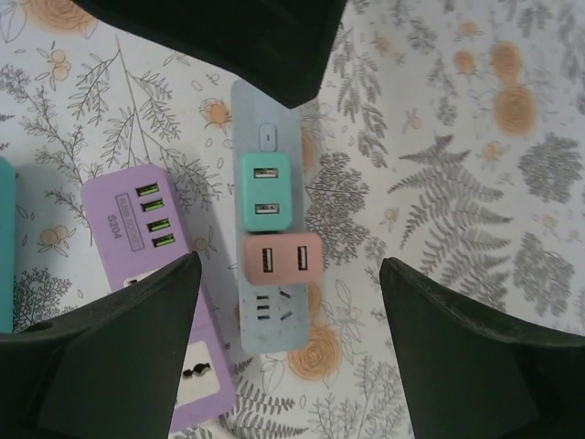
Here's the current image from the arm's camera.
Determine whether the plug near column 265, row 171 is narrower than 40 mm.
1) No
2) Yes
2)
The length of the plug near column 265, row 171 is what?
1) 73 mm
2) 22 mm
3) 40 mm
3)
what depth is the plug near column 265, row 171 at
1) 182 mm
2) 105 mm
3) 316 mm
1)
